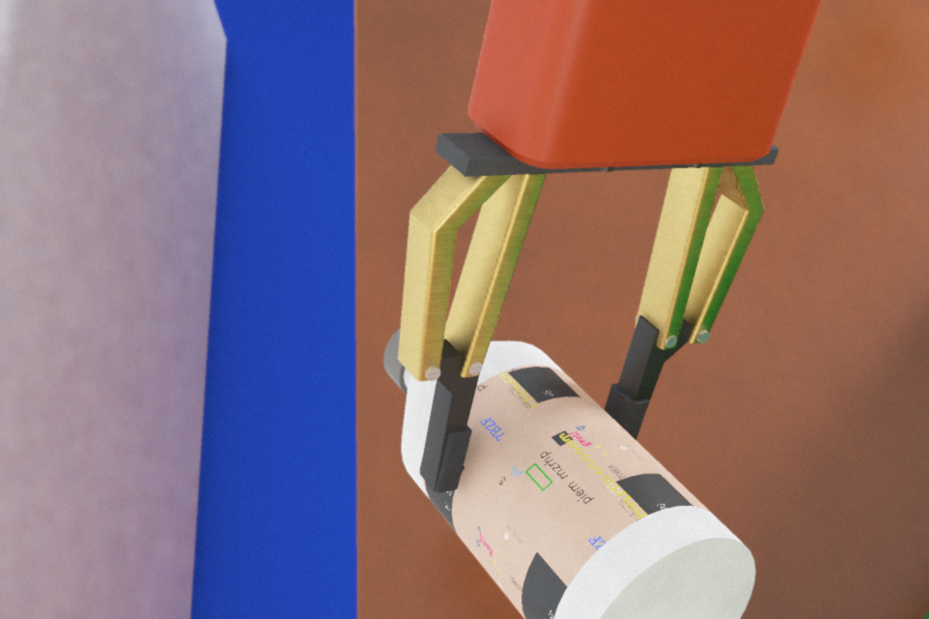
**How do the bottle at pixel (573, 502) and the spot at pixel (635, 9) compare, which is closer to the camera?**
That would be the spot at pixel (635, 9).

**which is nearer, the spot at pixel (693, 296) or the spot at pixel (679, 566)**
Closer: the spot at pixel (679, 566)

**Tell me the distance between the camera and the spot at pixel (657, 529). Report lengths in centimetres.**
The spot at pixel (657, 529) sits about 36.5 cm away.

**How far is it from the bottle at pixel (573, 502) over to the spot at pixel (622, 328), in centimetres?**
They're about 25.3 cm apart.

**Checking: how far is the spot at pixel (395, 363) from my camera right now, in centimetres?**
It's roughly 47.5 cm from the lens.

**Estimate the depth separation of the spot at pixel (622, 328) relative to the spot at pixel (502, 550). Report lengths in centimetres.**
By about 23.1 cm.

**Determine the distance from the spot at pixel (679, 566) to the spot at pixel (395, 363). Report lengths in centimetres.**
Roughly 15.2 cm in a straight line.

